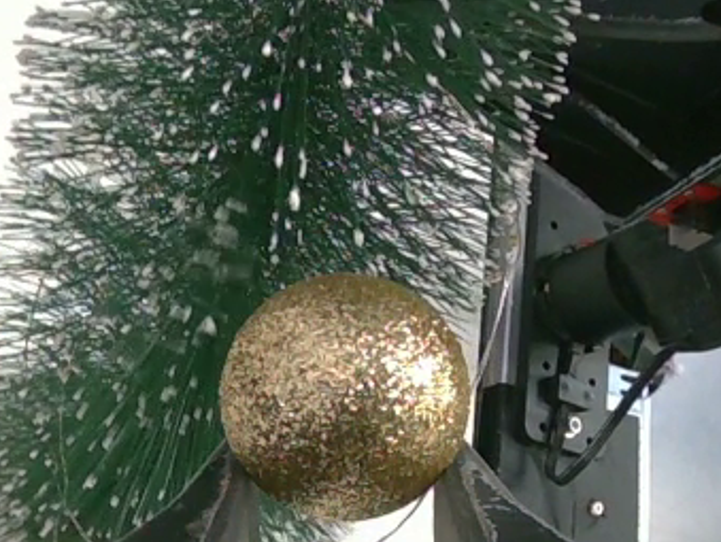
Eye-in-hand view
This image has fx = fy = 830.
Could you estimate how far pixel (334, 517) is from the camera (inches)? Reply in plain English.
From the viewpoint of this photo, pixel (334, 517) is 5.0 inches away.
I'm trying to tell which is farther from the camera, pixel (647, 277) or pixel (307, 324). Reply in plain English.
Of the two, pixel (647, 277) and pixel (307, 324), the farther is pixel (647, 277).
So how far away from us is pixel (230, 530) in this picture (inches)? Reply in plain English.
The photo places pixel (230, 530) at a depth of 3.8 inches.
